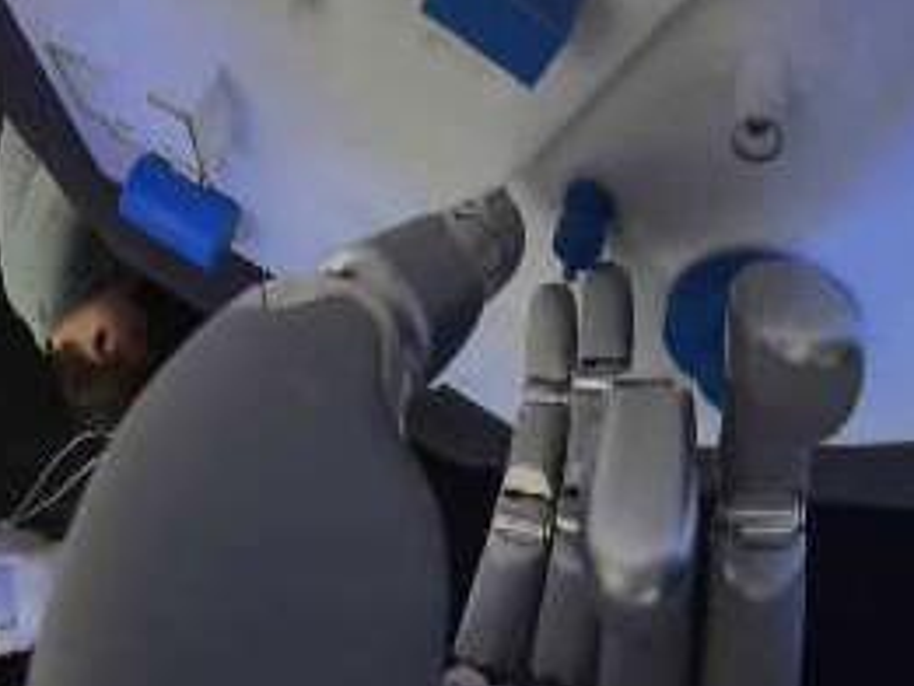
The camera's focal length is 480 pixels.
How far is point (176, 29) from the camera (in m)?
0.118
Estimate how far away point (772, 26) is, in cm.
6.3
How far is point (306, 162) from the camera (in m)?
0.171
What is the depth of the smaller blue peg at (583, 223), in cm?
11.8
